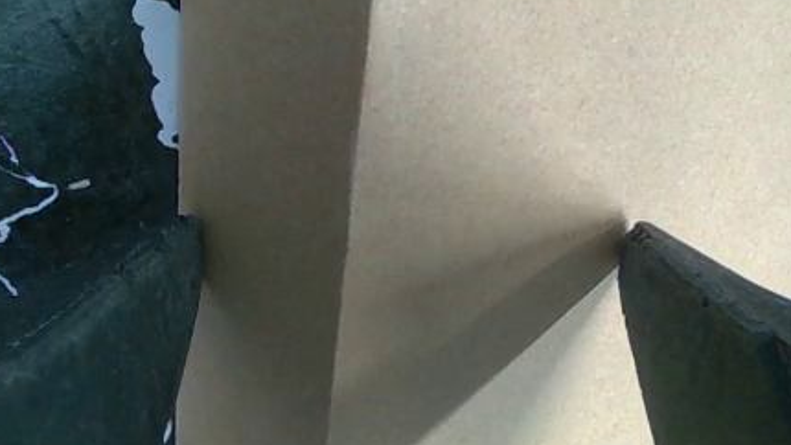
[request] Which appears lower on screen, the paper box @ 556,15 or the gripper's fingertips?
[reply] The gripper's fingertips.
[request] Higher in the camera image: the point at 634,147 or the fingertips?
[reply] The point at 634,147.
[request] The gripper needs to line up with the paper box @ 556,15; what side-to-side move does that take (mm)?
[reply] 22 mm right.
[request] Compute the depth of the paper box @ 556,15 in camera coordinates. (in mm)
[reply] 112 mm.
